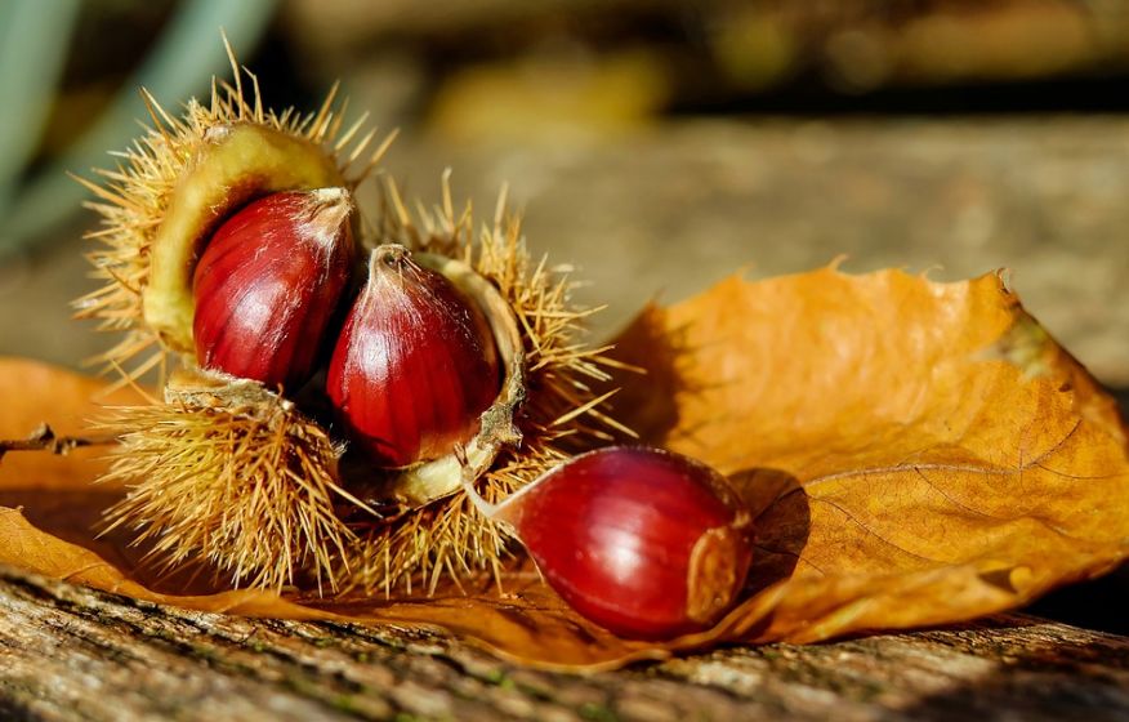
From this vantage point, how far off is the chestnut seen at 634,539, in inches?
Approximately 8 in
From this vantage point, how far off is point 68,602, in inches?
Approximately 8 in
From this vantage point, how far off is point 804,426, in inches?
Approximately 9 in
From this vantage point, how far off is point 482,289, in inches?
Approximately 9 in
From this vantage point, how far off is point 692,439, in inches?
Approximately 10 in
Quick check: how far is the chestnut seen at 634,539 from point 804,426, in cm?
Approximately 6 cm
